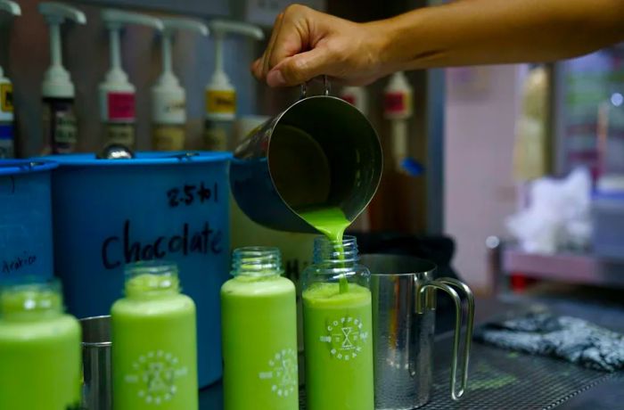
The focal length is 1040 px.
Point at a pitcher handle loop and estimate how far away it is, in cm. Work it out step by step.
Pixel: (458, 318)
Endpoints: (444, 277), (463, 395)
Size in the image = √((463 - 444)² + (395 - 277)²) = 120 px
Physical size ≈ 11.3 cm
Depth = focal length × physical size / size in the image = 1040 × 11.3 / 120 = 97.9 cm
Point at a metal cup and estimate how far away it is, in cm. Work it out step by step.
Pixel: (307, 163)
Endpoints: (234, 195), (376, 133)
Size in the image = √((376 - 234)² + (195 - 133)²) = 155 px
Physical size ≈ 15.5 cm
Depth = focal length × physical size / size in the image = 1040 × 15.5 / 155 = 104.0 cm
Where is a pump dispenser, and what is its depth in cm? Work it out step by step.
Pixel: (119, 82)
Endpoints: (116, 144), (125, 12)
Size in the image = √((125 - 116)² + (144 - 12)²) = 132 px
Physical size ≈ 15.1 cm
Depth = focal length × physical size / size in the image = 1040 × 15.1 / 132 = 119.0 cm
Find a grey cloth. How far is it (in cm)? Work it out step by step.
Pixel: (558, 340)
Endpoints: (476, 329), (622, 350)
Size in the image = √((622 - 476)² + (350 - 329)²) = 148 px
Physical size ≈ 17.0 cm
Depth = focal length × physical size / size in the image = 1040 × 17.0 / 148 = 119.5 cm
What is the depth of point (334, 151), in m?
1.069
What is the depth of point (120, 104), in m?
1.188
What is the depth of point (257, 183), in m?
0.986
